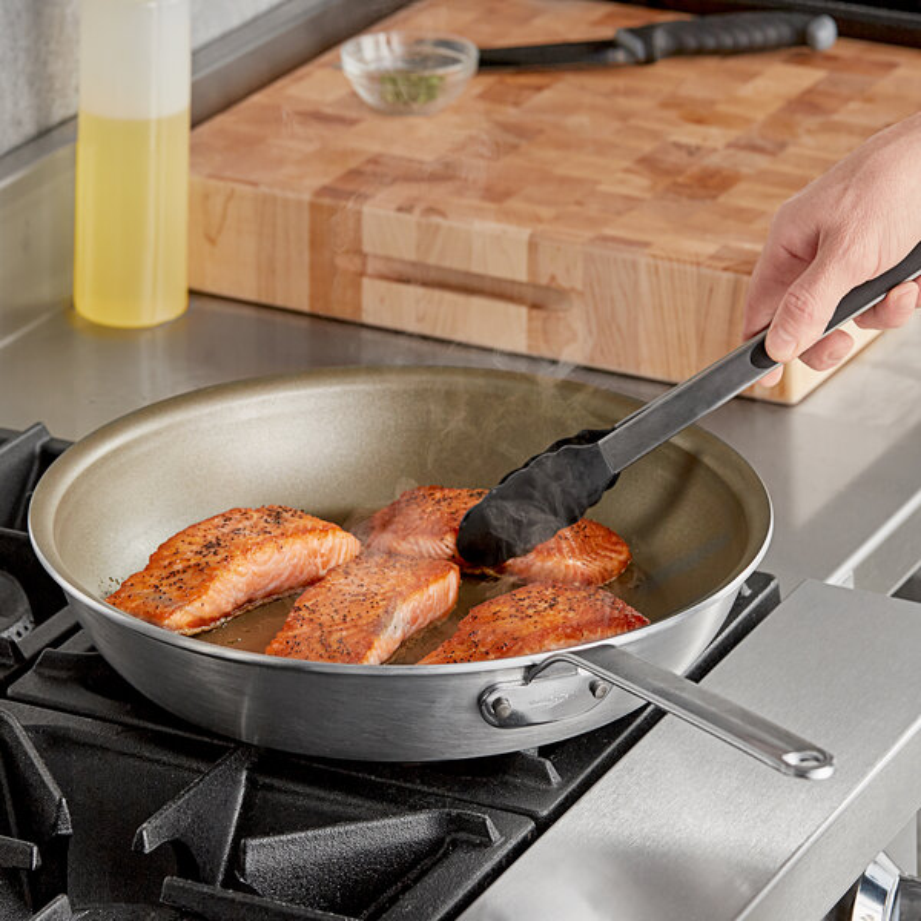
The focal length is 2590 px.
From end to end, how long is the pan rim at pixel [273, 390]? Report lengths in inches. 13.8 in
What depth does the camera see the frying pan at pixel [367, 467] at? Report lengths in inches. 52.6 in
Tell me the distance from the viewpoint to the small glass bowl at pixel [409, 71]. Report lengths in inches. 67.3 in
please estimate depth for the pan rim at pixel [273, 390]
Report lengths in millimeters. 1313 mm
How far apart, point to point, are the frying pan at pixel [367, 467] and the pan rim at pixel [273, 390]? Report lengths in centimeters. 6.5 cm
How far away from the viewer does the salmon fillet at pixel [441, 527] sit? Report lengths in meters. 1.251 m
